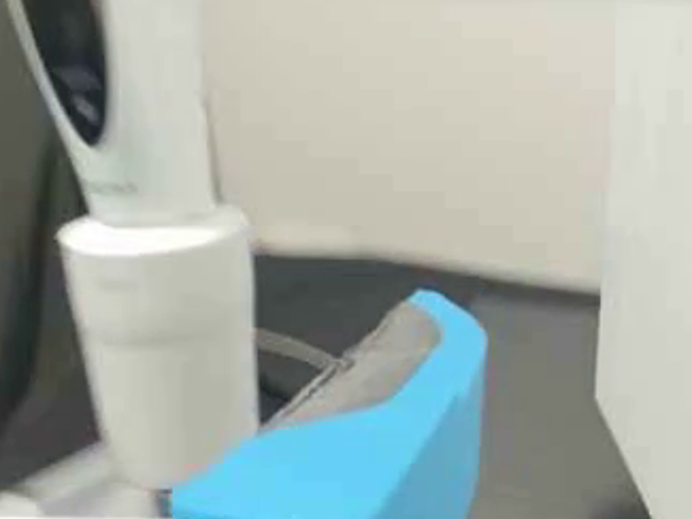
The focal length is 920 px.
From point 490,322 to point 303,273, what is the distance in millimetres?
463

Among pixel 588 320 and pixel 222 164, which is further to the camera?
pixel 222 164

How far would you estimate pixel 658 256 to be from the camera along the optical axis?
0.400 meters

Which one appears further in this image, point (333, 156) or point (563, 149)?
point (333, 156)

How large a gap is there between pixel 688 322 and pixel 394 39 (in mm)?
724

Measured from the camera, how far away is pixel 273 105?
1143 millimetres

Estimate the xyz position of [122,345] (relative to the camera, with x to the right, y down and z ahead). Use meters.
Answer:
(-0.045, 0.017, 0.198)

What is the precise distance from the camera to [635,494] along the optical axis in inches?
20.32

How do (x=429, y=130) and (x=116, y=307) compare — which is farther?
(x=429, y=130)

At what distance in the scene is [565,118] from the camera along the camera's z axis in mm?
975

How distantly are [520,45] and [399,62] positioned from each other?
146 millimetres

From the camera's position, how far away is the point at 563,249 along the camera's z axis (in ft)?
3.408

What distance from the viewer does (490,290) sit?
1.058 m

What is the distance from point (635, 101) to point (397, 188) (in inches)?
27.27

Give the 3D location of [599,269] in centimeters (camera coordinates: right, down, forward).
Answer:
(28.6, 1.1, 102.5)

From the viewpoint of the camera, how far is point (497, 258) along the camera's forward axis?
1087mm

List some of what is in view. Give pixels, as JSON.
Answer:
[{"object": "pipette", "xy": [158, 330]}]

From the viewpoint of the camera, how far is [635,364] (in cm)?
44.5
